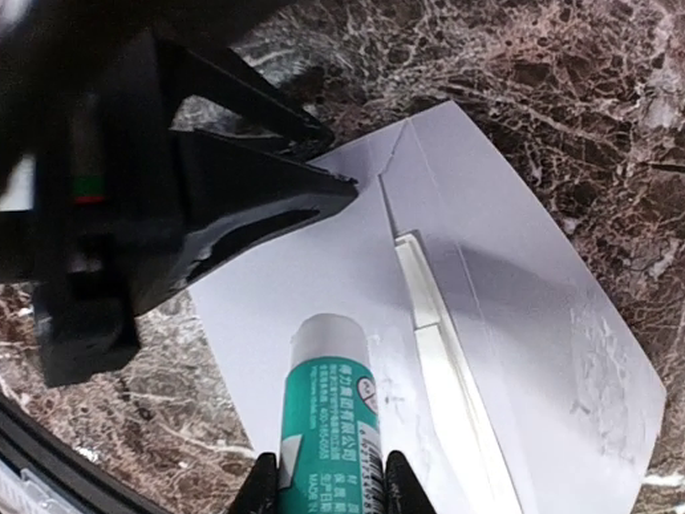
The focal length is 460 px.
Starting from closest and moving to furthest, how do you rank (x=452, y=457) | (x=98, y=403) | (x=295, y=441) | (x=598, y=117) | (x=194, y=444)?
(x=295, y=441) < (x=598, y=117) < (x=452, y=457) < (x=194, y=444) < (x=98, y=403)

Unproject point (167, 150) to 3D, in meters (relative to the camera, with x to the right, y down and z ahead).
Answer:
(-0.033, -0.020, 0.081)

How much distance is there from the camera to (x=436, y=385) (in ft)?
0.52

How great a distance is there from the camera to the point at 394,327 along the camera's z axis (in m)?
0.16

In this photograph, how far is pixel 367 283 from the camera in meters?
0.16

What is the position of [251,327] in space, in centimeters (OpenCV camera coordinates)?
(-3.7, 2.9, 18.1)

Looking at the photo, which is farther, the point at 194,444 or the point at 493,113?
the point at 194,444

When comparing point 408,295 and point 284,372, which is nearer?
point 408,295

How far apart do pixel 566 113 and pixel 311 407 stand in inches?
4.78

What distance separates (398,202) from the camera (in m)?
0.15

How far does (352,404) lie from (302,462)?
0.02 m

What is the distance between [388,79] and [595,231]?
8.9cm

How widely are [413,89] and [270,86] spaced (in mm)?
53

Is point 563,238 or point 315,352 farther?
point 563,238

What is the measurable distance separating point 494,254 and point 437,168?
35 millimetres

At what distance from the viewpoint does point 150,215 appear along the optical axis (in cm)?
7.5

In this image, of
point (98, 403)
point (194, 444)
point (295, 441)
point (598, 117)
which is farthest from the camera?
point (98, 403)

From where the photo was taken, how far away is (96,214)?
69mm

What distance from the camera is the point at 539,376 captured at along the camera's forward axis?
0.15m

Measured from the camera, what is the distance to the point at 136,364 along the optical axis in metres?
0.21

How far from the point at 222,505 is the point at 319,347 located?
5.96 inches

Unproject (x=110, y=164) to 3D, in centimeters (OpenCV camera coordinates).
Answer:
(-4.2, -1.6, 7.3)

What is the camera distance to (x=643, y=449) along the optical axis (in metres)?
0.14
